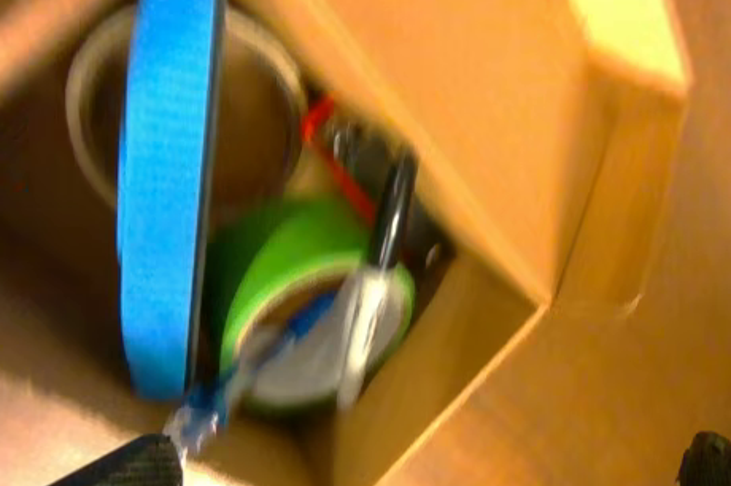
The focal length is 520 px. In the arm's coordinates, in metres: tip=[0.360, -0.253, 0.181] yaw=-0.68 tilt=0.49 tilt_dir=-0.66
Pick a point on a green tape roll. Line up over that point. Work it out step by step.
Green tape roll: at (282, 258)
Going straight down, the gripper lands at: (269, 224)
Gap right in the picture ≈ 0.001 m
Gap up in the picture ≈ -0.009 m
Picture right, in the arm's axes = (cos(yaw), sin(yaw)) = (cos(-0.68), sin(-0.68)) = (0.778, -0.629)
Picture up, in the arm's axes = (-sin(yaw), cos(yaw)) = (0.629, 0.778)
Move = gap right * picture right + gap up * picture up = 0.001 * (0.778, -0.629) + (-0.009) * (0.629, 0.778) = (-0.005, -0.008) m
Goal = tip + move = (0.360, -0.253) + (-0.005, -0.008) = (0.355, -0.261) m
Length of the move = sqrt((-0.005)^2 + (-0.008)^2) = 0.009 m
Lined up before moving (within 0.02 m)? 0.009 < 0.02, so yes
